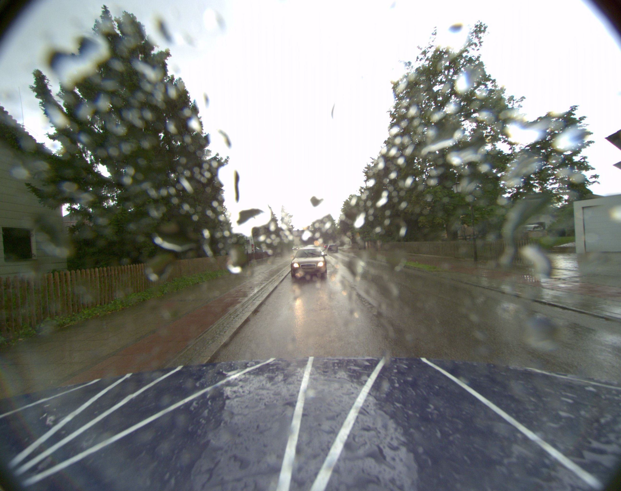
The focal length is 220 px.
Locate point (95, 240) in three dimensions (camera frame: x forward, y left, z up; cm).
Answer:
(804, 797, 28)

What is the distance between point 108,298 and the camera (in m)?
5.37

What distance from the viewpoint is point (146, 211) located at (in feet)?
22.8

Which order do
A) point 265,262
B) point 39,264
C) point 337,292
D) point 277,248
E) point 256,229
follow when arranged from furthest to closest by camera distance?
point 256,229 > point 277,248 > point 265,262 > point 39,264 > point 337,292

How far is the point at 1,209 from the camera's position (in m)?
7.21

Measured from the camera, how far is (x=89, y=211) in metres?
7.60

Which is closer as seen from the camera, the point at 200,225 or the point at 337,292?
the point at 337,292

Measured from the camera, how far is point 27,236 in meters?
7.91

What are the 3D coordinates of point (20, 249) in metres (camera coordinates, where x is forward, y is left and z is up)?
(7.68, 10.26, -0.05)

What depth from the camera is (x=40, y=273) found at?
813 cm

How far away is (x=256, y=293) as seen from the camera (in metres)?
7.28

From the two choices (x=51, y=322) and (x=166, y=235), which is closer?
(x=51, y=322)

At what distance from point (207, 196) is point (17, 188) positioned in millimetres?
6200

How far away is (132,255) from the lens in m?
11.0

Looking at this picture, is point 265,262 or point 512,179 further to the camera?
point 265,262

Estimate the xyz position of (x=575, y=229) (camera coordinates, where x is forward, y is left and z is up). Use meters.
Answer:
(10.83, -13.09, 0.90)

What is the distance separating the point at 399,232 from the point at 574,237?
11.7 m

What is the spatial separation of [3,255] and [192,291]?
19.3 ft

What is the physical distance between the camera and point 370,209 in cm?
2460

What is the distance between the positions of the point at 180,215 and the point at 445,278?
12223 mm

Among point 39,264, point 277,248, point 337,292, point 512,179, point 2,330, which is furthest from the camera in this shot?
point 277,248

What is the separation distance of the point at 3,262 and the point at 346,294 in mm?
11342

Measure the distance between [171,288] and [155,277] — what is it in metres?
0.82
